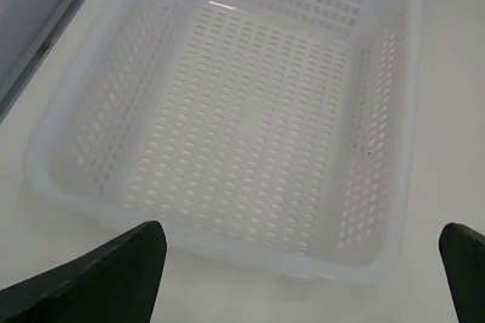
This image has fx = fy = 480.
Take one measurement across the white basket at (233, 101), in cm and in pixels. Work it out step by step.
True size ~ 26.7 cm
Edges: (85, 41), (411, 136)
Size in the image = sqrt((411 - 85)**2 + (136 - 41)**2) = 340 px
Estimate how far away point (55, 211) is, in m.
0.392
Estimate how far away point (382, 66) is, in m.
0.479
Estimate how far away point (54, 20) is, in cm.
49.7
